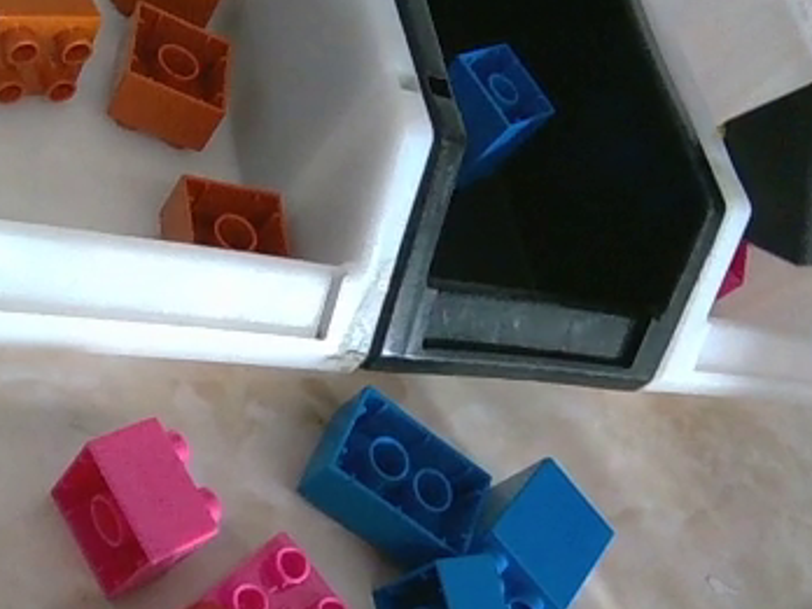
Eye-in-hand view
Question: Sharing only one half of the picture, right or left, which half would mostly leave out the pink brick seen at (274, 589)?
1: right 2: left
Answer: 1

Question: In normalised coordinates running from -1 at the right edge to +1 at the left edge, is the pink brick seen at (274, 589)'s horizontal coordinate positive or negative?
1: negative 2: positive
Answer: 2

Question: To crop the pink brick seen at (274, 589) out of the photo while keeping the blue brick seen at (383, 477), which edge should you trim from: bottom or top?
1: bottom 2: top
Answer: 1

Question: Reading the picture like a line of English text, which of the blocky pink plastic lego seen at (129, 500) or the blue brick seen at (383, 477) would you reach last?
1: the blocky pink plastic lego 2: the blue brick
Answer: 2

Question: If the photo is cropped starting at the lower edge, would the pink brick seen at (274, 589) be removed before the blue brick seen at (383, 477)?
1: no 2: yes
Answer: 2

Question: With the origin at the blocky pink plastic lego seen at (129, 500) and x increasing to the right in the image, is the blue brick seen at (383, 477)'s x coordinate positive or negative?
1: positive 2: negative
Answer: 1

